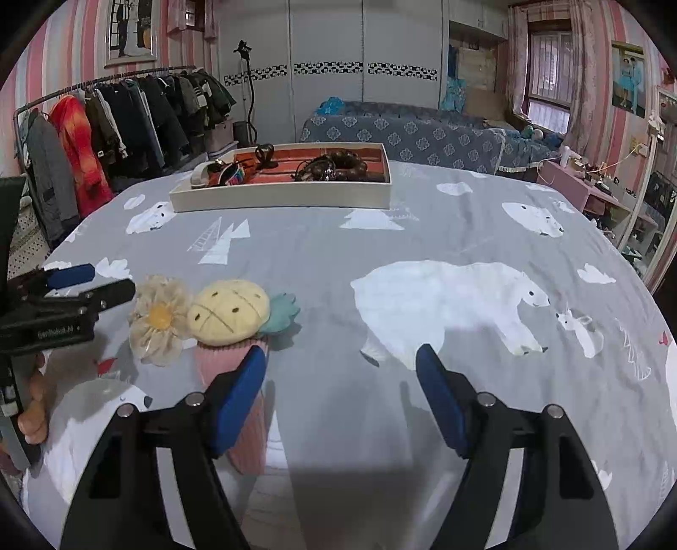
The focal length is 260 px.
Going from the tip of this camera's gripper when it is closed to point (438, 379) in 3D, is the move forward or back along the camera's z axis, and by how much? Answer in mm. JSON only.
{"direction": "back", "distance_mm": 45}

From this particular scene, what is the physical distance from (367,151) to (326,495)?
538 millimetres

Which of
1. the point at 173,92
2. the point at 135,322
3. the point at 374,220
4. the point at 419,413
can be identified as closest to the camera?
the point at 419,413

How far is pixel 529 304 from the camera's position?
0.601ft

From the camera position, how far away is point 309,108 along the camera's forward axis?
293.6 cm

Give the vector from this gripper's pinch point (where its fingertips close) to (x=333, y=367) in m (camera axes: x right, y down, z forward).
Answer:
(-0.005, 0.020, 0.029)

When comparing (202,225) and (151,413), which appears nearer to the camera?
(151,413)

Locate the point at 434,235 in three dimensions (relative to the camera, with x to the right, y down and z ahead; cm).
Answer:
(10.5, -4.6, 27.1)

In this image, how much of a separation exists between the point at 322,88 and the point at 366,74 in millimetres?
603

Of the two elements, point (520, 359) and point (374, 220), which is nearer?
point (520, 359)

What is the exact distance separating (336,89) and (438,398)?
3650 millimetres

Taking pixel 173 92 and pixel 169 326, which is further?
pixel 173 92

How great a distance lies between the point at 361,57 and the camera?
7.941 ft

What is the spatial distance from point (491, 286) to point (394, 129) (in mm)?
1456

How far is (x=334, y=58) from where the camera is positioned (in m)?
2.447

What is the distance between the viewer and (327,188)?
30.8cm

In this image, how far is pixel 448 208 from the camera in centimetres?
31.8

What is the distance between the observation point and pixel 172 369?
151 mm

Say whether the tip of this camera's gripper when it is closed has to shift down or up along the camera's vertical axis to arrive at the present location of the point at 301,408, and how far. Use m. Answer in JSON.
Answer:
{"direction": "down", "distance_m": 0.040}

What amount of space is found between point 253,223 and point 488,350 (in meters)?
0.281

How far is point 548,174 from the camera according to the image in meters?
1.255

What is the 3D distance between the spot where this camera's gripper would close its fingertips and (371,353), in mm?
43

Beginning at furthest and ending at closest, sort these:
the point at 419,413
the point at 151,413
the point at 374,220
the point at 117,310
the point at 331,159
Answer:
the point at 331,159, the point at 374,220, the point at 117,310, the point at 419,413, the point at 151,413

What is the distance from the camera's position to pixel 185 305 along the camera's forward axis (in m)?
0.170

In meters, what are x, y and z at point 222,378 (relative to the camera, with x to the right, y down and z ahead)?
(-0.042, 0.036, 0.082)

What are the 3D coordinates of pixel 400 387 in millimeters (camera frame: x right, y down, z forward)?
(37, 67, 145)

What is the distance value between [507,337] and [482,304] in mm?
37
